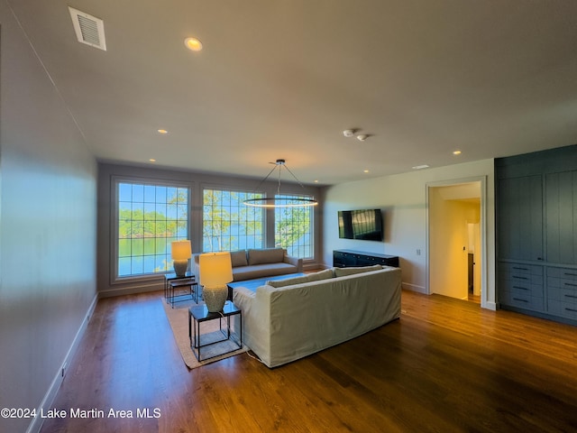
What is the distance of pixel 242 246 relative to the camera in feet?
22.7

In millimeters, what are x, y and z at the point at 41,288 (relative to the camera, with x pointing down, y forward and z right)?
(564, 1919, -1941)

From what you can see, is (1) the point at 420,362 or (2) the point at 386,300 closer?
(1) the point at 420,362

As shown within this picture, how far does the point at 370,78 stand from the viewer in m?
2.00

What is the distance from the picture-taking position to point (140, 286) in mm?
5430

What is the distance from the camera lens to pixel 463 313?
14.0 ft

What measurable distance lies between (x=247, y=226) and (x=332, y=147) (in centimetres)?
393

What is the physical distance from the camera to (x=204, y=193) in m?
6.26

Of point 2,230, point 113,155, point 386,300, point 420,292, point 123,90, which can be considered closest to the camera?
point 2,230

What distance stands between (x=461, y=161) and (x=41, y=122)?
19.4ft

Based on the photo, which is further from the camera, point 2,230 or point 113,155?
point 113,155

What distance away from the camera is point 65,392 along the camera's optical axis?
2.23 meters

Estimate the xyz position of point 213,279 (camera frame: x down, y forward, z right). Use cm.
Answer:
(76, 295, -91)

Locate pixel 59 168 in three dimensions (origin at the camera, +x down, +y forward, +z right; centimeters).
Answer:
(-47, 238, -223)

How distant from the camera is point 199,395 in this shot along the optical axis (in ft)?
7.30

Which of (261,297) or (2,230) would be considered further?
(261,297)

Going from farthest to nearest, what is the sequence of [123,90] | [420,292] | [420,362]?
[420,292]
[420,362]
[123,90]

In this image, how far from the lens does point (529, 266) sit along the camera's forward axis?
4156 millimetres

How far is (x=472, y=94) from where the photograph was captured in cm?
221

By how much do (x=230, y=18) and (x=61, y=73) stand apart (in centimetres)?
163

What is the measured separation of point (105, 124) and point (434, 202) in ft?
20.0

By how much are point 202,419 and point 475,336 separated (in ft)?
11.9

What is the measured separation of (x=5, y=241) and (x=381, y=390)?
3047 mm
